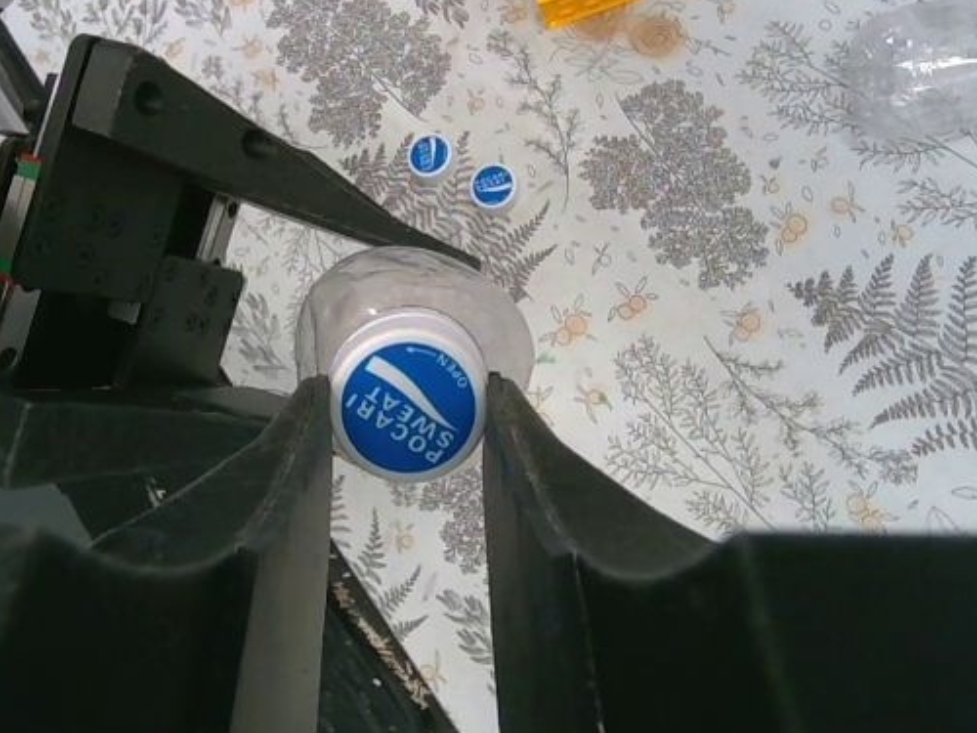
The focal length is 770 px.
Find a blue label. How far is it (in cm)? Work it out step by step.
Location: (409, 399)
Edge pixels: (340, 407), (475, 407)
Size in the image = 475 − 340 = 135 px
True size ≈ 2.2 cm
Distance from the camera = focal length × true size / size in the image = 770 × 2.2 / 135 = 12.5 cm
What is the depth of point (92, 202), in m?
0.188
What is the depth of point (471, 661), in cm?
6.9
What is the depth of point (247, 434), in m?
0.212
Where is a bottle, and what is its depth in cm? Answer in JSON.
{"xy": [948, 67], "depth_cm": 40.8}
